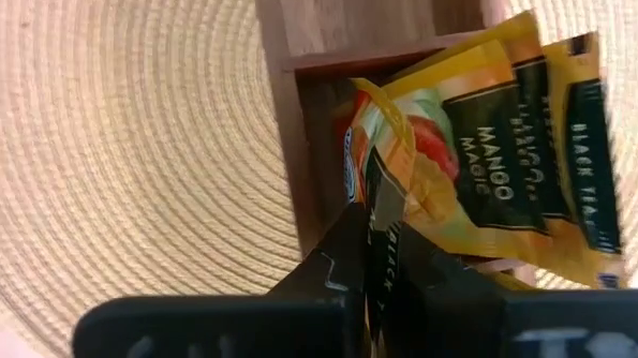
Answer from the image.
up or down, end-effector frame, gripper line to the orange-yellow sachet at column 428, row 143, how far
up: 2.2 centimeters
Estimate the left/right move needed to align the gripper with the orange-yellow sachet at column 428, row 143.
right: 1.8 centimeters
Ignoring left-right and up-down, how far ahead of the fingers along the approach axis is the orange-yellow sachet at column 428, row 143?
1.3 centimeters
